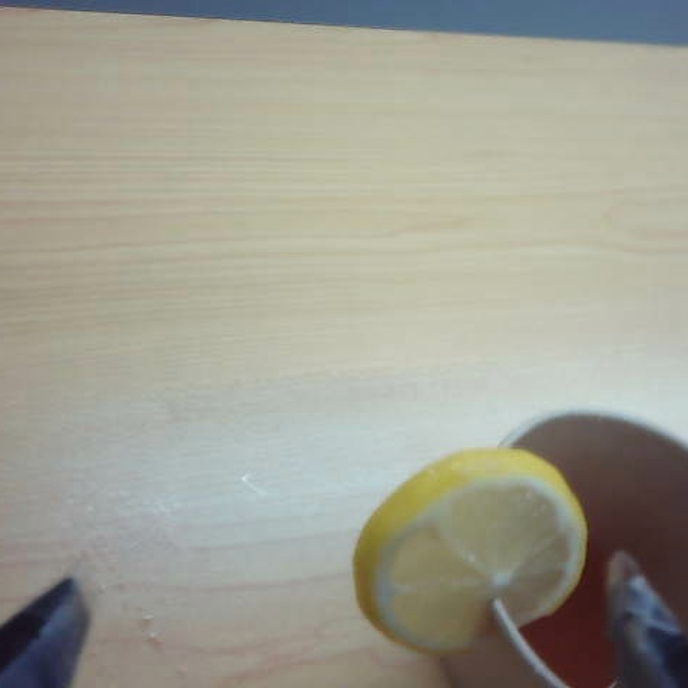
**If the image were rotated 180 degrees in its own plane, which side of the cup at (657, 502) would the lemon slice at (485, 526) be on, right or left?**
right

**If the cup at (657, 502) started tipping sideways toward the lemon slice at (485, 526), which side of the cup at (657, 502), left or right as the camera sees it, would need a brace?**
left

